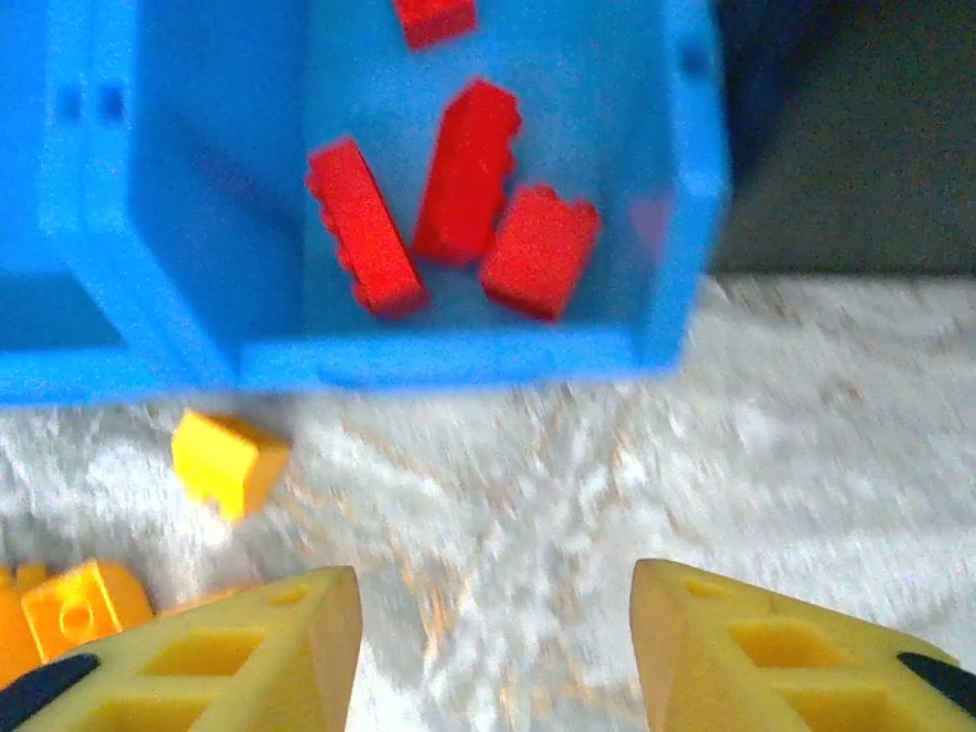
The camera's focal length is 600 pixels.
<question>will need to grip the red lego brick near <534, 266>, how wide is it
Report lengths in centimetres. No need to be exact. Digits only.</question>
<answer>3</answer>
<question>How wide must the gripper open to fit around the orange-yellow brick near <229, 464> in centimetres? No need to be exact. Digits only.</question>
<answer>4</answer>
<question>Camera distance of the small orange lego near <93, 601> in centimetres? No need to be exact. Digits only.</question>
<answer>22</answer>
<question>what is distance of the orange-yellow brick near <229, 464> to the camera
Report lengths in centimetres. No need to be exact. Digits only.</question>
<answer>21</answer>
